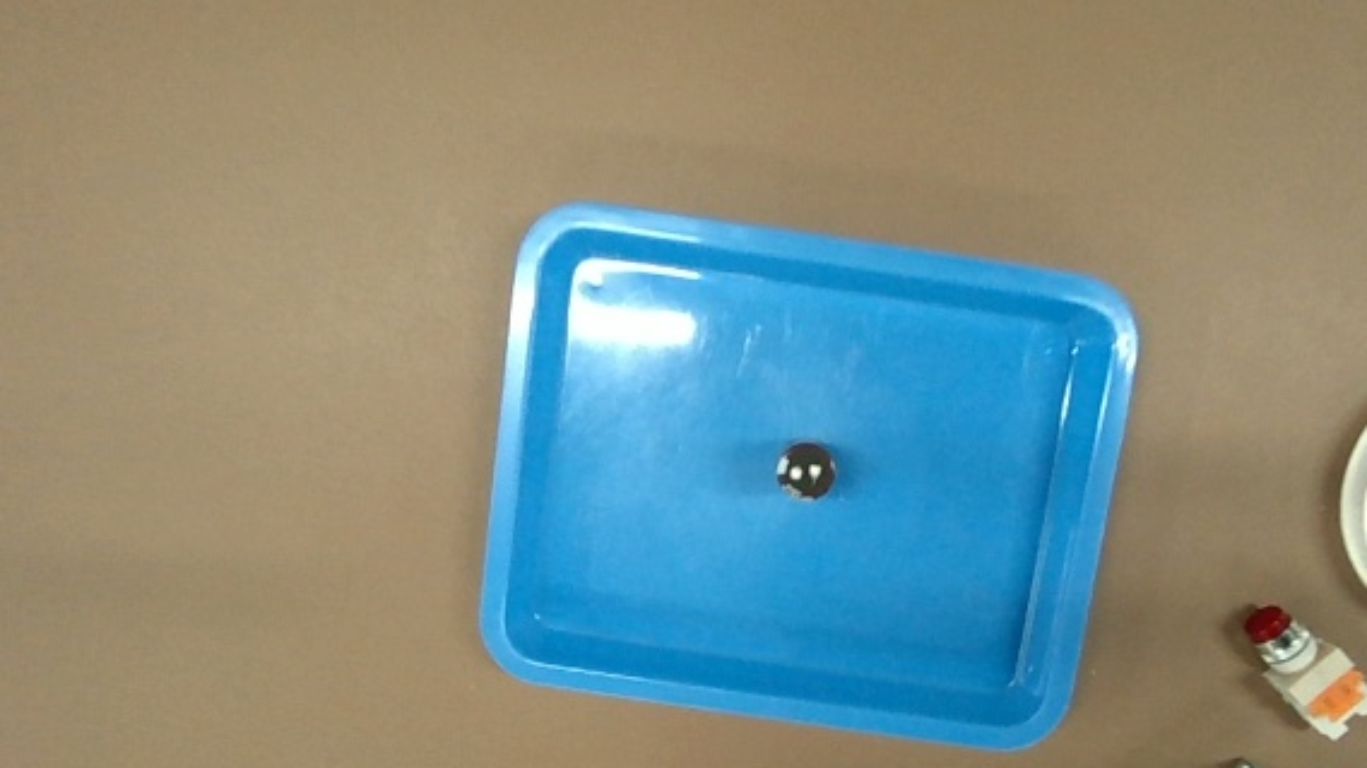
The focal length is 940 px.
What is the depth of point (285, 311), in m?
0.53
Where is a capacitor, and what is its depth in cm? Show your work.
Pixel: (809, 473)
Edge pixels: (777, 463), (833, 477)
Apparent span = √((833 − 777)² + (477 − 463)²) = 58 px
Physical span ≈ 3.0 cm
Depth = focal length × physical span ÷ apparent span = 940 × 3.0 ÷ 58 = 48.6 cm
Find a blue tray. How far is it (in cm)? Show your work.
Pixel: (542, 615)
Edge pixels: (498, 434), (1105, 523)
Apparent span = √((1105 − 498)² + (523 − 434)²) = 613 px
Physical span ≈ 33.4 cm
Depth = focal length × physical span ÷ apparent span = 940 × 33.4 ÷ 613 = 51.2 cm
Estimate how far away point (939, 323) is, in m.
0.52
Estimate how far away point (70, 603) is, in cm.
54.8
